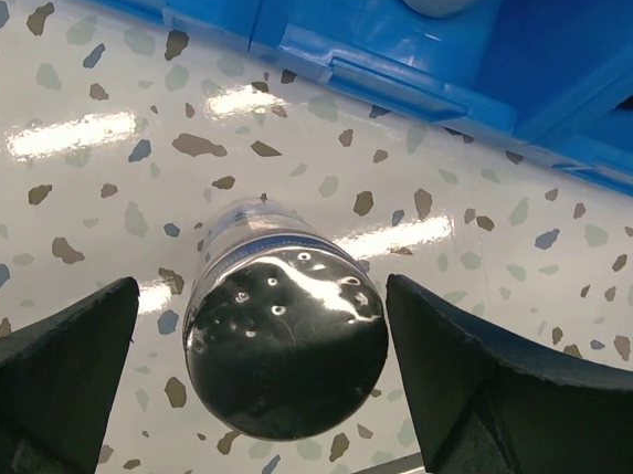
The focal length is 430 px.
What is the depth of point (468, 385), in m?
0.083
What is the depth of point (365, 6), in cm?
25.5
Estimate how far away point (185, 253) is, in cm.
25.8
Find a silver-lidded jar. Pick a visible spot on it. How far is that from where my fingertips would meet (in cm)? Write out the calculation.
Where the fingertips would meet: pixel (262, 283), depth ≈ 14.8 cm
Silver-lidded jar: pixel (285, 329), depth ≈ 11.6 cm
Ahead = object depth - fingertip depth = 11.6 - 14.8 = -3.2 cm
Right of the fingertips ≈ 0.8 cm
Down from the fingertips ≈ 0.7 cm
Total distance = √(ahead² + right² + down²) = √((-3.2)² + 0.8² + 0.7²) = 3.4 cm
